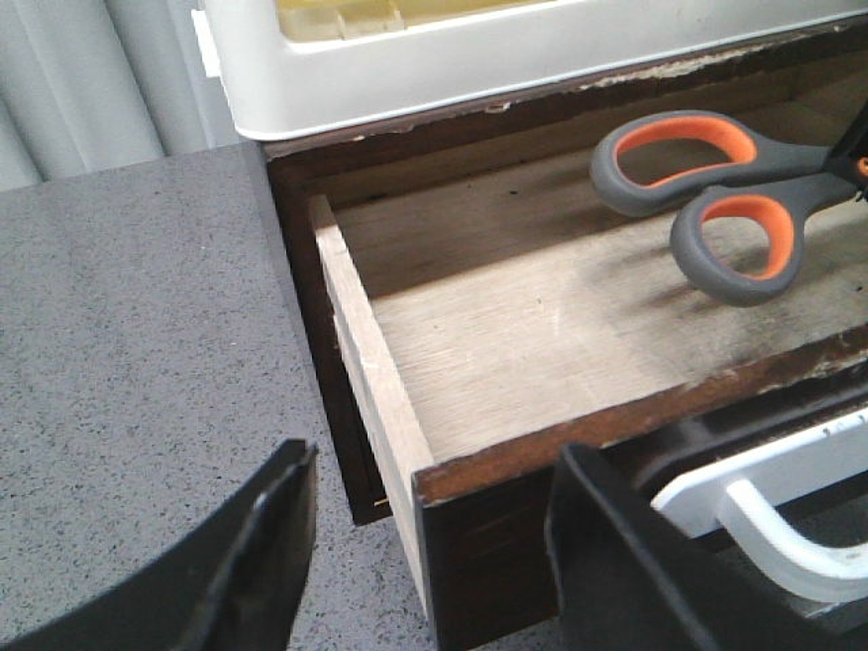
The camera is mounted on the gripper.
Operator: left or right of the gripper, the scissors?
A) left
B) right
Robot: B
Operator: Is the drawer @ (510, 319) beyond where the jaws end up after a 300 millimeters advance along their pointing direction?
A) No
B) Yes
Robot: A
Operator: in my own camera frame should I move up or down so I'm pointing straight at the scissors
A) down
B) up
Robot: B
Operator: how much left or right till im lined up with the drawer @ (510, 319)
A) left by 35 millimeters
B) right by 35 millimeters
Robot: B
Operator: how far do the fingers have to go forward to get to the scissors
A) 142 millimeters
B) 308 millimeters
C) 66 millimeters
D) 30 millimeters
Robot: A
